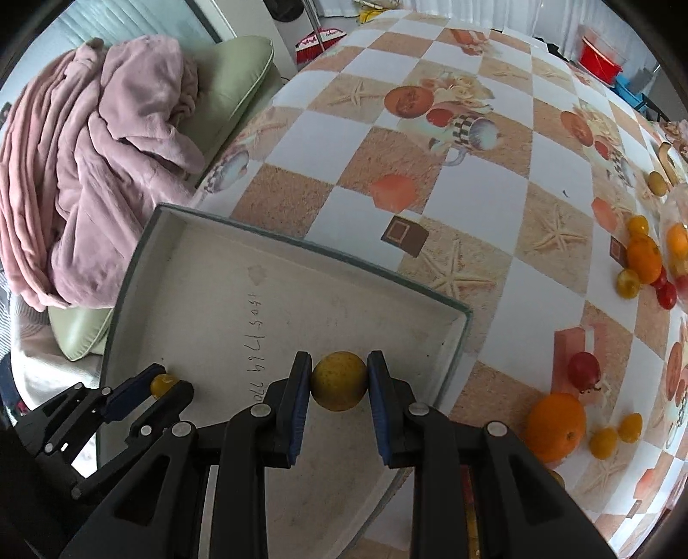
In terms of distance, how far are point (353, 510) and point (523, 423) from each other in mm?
111

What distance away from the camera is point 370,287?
0.138 m

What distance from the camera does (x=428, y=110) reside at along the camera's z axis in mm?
170

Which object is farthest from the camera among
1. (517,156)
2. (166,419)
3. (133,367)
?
(133,367)

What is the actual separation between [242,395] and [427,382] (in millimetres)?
107

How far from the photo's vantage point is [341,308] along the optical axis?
14.4 centimetres

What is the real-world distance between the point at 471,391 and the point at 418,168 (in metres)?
0.144

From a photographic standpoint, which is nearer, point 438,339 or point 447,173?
point 438,339

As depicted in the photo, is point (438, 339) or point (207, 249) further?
point (207, 249)

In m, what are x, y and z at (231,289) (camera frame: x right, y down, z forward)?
(-0.068, -0.003, 0.161)

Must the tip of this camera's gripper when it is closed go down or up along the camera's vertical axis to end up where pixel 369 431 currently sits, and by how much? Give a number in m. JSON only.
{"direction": "down", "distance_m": 0.037}

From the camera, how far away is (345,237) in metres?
0.161

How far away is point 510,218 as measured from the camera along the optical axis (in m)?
0.138

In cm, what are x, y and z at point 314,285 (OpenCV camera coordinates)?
(-1.3, -0.5, 15.0)

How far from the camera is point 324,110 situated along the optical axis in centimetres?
18.9

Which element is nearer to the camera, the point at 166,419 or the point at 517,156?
the point at 166,419

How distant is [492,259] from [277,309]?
130 mm

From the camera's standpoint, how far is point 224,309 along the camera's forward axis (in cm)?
15.9

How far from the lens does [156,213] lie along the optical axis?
156 millimetres

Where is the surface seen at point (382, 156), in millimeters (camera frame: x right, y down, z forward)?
(32, -97, 168)

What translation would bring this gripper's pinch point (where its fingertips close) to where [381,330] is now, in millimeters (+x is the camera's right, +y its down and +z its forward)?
(22, -17, 8)

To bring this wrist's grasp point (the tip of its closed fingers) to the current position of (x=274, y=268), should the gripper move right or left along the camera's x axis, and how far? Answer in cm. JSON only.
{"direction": "left", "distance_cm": 4.0}

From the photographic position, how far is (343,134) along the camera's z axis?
0.180 meters

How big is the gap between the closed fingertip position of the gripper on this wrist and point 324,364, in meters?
0.019

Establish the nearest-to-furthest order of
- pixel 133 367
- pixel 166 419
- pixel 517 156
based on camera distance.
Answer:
pixel 166 419
pixel 517 156
pixel 133 367

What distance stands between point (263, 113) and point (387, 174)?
0.143m

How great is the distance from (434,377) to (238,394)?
0.113 meters
